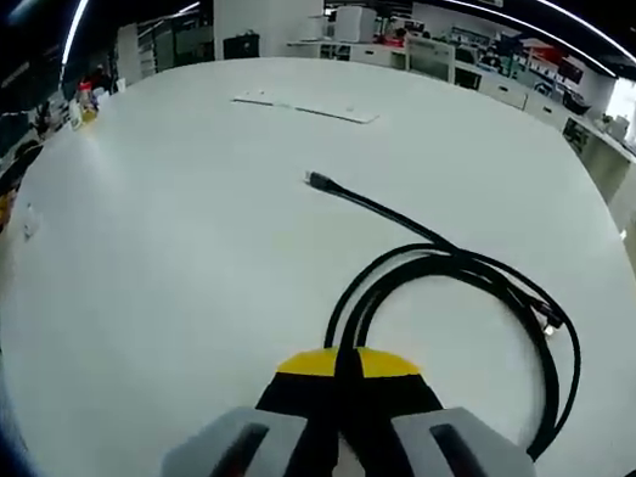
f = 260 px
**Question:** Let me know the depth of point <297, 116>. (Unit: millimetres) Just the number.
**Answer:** 354

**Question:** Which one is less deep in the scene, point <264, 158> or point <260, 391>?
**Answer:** point <260, 391>

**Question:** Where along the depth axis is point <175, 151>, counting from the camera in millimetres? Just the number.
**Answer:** 300

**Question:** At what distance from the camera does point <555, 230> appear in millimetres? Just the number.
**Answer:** 180

